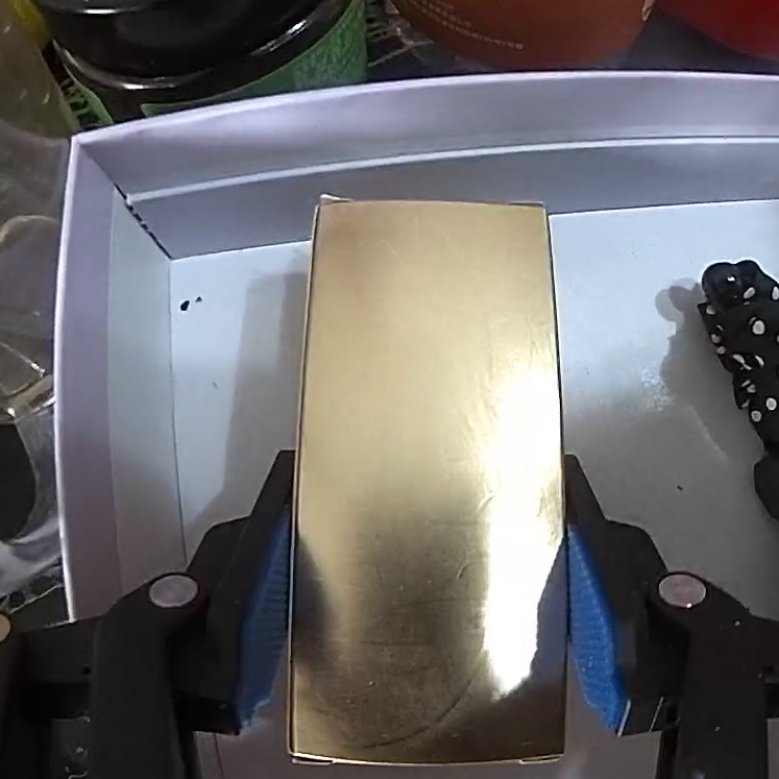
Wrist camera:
Which way should the gripper drift, left or right, to bump into the black-lidded jar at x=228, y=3?
left
Would rotating the camera to the left push the black-lidded jar further from the centre of view?
no
